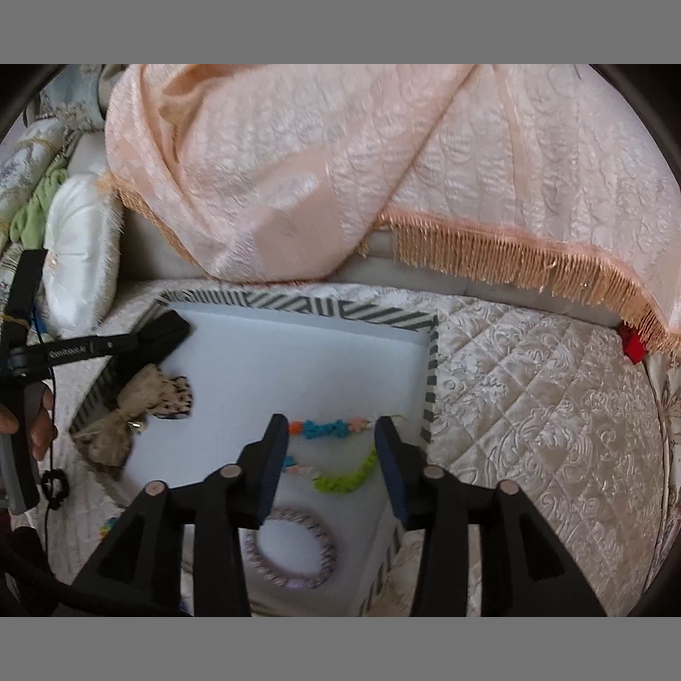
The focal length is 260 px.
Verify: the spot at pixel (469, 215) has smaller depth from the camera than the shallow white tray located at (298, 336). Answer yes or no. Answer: Yes.
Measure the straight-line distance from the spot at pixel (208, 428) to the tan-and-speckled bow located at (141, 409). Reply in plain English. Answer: I get 70 millimeters.
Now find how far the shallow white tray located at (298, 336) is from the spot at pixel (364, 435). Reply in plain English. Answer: Straight line: 113 millimeters.
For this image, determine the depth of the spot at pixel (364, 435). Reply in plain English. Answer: 173 millimeters, roughly.
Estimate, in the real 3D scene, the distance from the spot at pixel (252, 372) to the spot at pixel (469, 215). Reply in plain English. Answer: Around 234 millimeters.
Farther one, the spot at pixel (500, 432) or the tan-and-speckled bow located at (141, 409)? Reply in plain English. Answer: The tan-and-speckled bow located at (141, 409) sits farther back.
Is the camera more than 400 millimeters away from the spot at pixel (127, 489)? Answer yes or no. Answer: No.
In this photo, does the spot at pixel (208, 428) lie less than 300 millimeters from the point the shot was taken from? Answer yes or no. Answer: Yes.
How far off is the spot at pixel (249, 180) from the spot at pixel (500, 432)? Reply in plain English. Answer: 340 millimeters
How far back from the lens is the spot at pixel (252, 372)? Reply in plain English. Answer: 224 millimeters or so.
